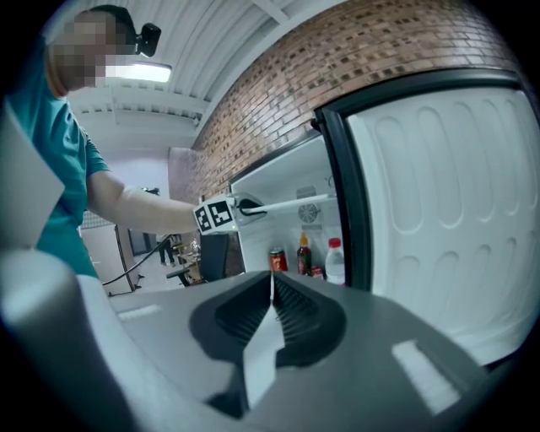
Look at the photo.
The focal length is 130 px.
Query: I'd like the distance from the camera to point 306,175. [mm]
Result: 431
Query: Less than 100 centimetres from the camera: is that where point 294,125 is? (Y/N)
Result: Y.
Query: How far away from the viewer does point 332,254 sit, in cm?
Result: 30.4
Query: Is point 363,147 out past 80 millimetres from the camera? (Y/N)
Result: Y.
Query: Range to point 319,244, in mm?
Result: 456
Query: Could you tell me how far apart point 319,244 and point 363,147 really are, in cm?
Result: 39.1
